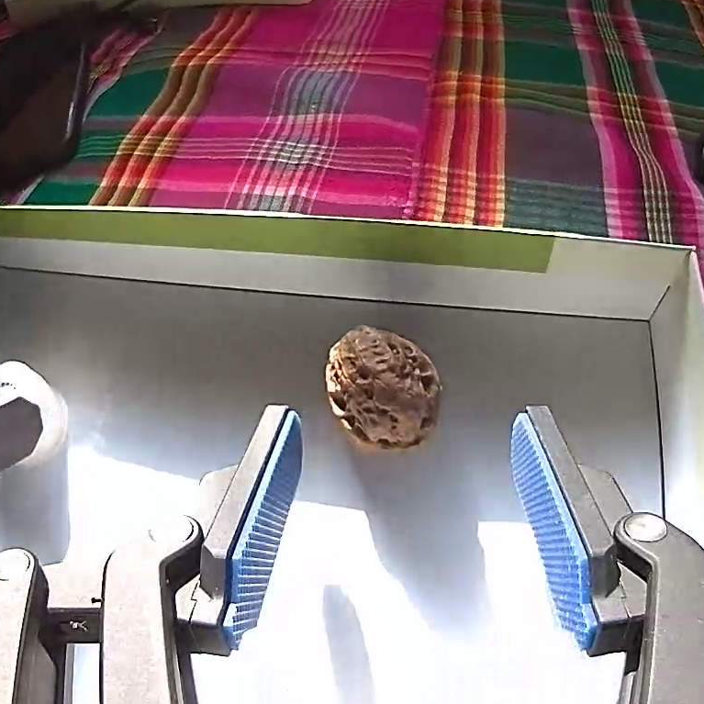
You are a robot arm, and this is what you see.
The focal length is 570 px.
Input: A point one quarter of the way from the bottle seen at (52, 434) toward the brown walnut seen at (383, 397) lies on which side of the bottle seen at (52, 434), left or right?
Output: right
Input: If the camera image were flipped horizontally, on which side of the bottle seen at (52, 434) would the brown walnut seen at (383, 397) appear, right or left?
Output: left
